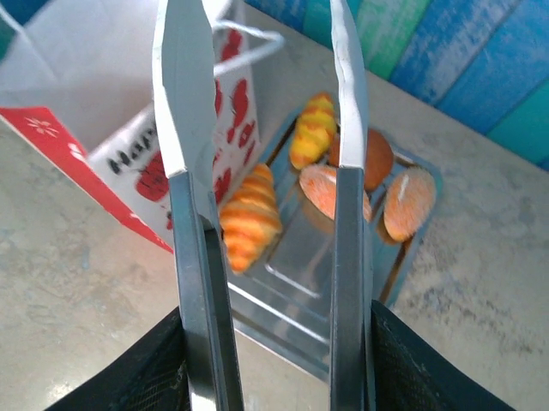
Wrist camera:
Question: Rotate the picture 90 degrees clockwise: which edge, top or bottom, is the round bun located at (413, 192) now closer to? Format: JSON
Answer: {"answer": "bottom"}

Question: Which side of the image centre is crowded by the round bun, right or left? Format: JSON
Answer: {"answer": "right"}

